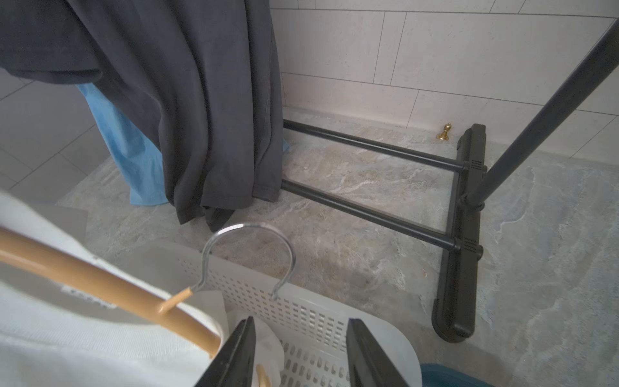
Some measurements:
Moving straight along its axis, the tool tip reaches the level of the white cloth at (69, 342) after 1.3 cm.
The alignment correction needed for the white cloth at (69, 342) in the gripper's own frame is 13.0 cm left and 3.0 cm down.
